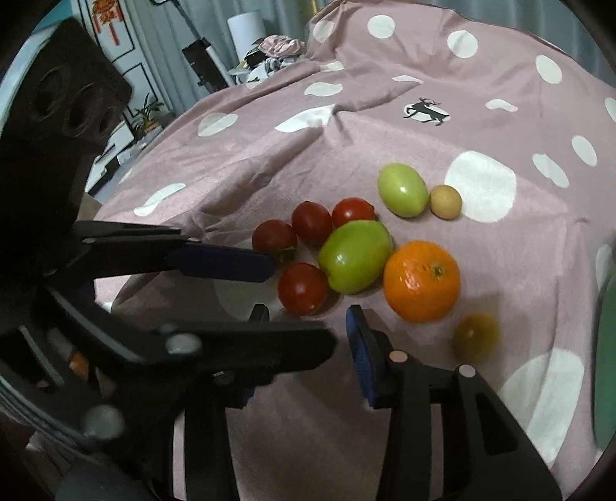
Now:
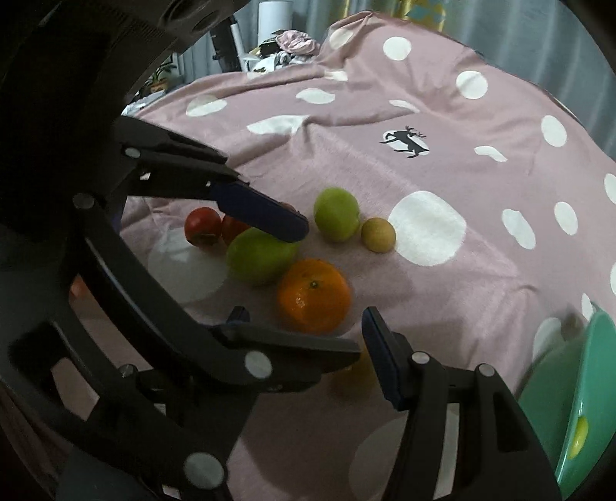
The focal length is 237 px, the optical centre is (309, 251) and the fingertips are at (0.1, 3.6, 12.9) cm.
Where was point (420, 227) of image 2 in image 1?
[477, 187]
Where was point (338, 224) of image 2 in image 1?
[412, 201]
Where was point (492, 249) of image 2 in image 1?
[542, 192]
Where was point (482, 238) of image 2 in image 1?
[532, 183]
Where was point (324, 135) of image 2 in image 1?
[357, 119]
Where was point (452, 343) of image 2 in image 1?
[538, 287]
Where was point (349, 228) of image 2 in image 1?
[421, 202]
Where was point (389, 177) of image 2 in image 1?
[433, 146]
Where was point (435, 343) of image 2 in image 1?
[526, 291]
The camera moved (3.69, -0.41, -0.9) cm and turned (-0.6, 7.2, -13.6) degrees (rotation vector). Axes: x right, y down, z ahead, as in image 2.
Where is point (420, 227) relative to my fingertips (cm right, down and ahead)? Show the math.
Same point in image 1: (477, 187)
Lens distortion: too large to triangulate
Depth ≈ 18.7 cm
Right of the camera ≈ 9.5 cm
Down from the camera ≈ -2.0 cm
From the fingertips = (right, down, depth) − fingertips = (9.5, -2.0, 18.7) − (0.1, 3.6, 12.9) = (9.4, -5.6, 5.8) cm
Between the fingers? no
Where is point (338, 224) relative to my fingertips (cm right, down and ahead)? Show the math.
Same point in image 1: (412, 201)
Lens distortion: too large to triangulate
Depth ≈ 16.4 cm
Right of the camera = (x − centre x) × depth / focal length = (338 − 309) × 16.4 / 237 = 2.0 cm
Down from the camera = (y − centre y) × depth / focal length = (224 − 251) × 16.4 / 237 = -1.9 cm
From the fingertips = (right, down, depth) − fingertips = (2.0, -1.9, 16.4) − (0.1, 3.6, 12.9) = (1.9, -5.5, 3.5) cm
Between the fingers? no
